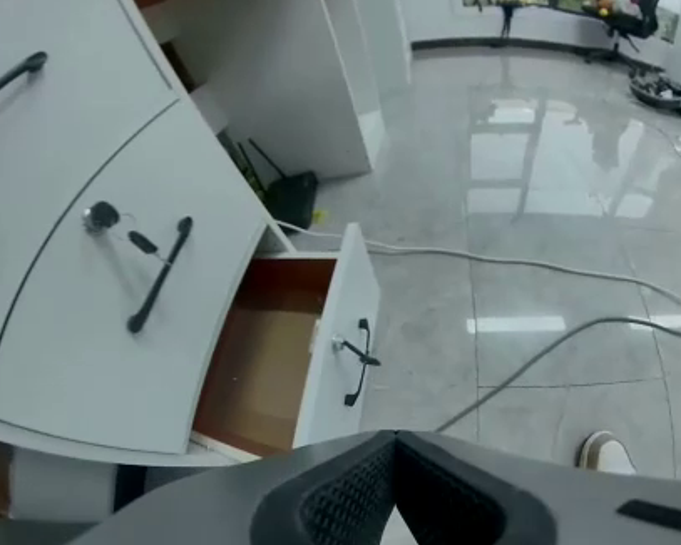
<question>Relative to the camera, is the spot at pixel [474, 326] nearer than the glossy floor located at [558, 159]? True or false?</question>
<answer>True</answer>
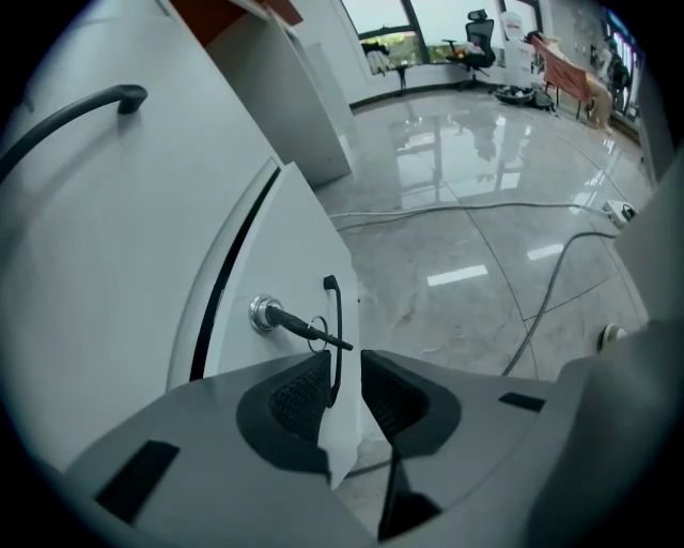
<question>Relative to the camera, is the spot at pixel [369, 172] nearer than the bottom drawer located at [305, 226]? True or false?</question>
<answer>False</answer>
